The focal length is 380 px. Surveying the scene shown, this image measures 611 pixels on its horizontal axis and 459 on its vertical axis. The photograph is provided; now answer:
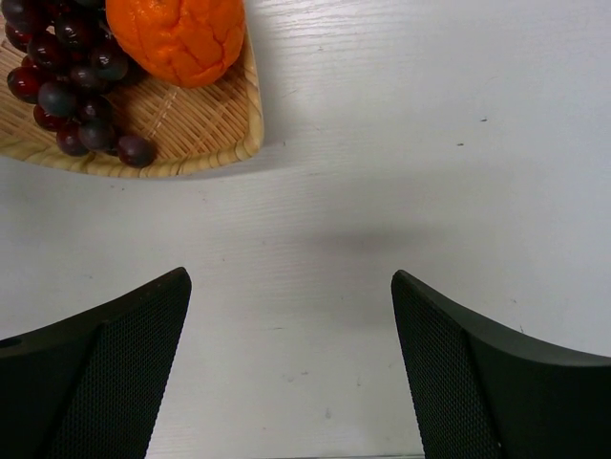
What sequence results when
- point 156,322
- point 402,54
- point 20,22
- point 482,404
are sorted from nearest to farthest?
1. point 482,404
2. point 156,322
3. point 20,22
4. point 402,54

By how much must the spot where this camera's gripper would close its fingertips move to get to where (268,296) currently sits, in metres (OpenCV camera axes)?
(-0.026, 0.036, 0.167)

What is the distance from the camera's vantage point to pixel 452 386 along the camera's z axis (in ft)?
0.293

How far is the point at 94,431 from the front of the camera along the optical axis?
8.5cm

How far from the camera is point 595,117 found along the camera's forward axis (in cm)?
25.6

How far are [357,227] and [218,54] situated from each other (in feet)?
0.527

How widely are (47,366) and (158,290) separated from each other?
0.052 m

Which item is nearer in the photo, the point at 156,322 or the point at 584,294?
the point at 156,322

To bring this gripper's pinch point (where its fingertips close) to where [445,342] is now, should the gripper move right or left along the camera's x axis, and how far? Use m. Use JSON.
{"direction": "right", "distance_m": 0.041}

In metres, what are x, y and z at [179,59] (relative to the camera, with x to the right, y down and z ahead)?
(-0.058, -0.081, 0.170)

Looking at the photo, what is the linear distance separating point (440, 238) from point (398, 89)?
0.381ft

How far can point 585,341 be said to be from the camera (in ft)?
1.026

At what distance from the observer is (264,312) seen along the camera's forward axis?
1.056 ft

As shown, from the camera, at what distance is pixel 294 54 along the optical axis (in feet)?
0.830

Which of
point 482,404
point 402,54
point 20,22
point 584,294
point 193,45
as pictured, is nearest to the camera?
point 482,404

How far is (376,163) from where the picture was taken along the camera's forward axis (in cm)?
27.4

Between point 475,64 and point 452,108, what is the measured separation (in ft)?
0.101

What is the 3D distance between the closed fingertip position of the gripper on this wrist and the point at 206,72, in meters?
0.111

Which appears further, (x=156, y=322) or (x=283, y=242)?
(x=283, y=242)

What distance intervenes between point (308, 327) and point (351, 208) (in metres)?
0.112

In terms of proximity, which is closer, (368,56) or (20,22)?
(20,22)

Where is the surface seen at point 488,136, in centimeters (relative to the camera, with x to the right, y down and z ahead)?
(12.9, -7.0, 26.4)

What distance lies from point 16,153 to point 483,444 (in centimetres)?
30.8

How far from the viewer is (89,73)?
0.214m

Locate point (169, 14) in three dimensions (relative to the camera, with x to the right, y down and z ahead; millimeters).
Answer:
(-58, -94, 157)

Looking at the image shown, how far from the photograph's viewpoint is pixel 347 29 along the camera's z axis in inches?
9.70

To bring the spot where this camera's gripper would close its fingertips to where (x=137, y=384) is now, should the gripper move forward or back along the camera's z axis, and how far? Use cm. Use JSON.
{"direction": "back", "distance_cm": 4.4}
